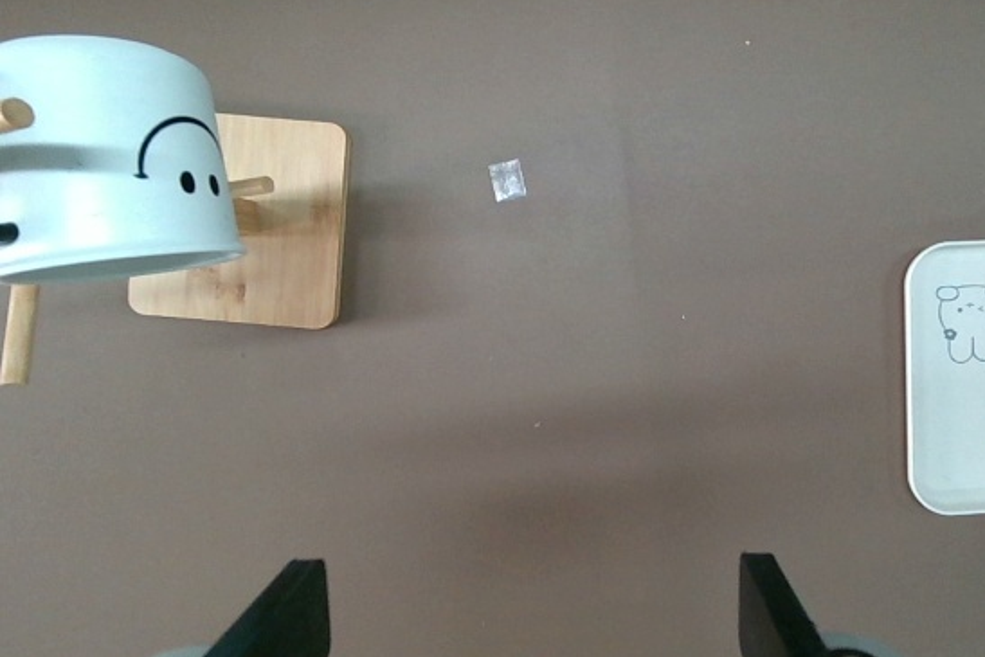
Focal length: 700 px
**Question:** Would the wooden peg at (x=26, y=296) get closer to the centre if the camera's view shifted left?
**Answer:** yes

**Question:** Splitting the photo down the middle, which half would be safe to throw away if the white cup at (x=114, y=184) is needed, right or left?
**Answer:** right

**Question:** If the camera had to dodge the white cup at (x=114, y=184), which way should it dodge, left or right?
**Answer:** right

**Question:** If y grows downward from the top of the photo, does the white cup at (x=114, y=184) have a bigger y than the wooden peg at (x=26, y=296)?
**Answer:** no

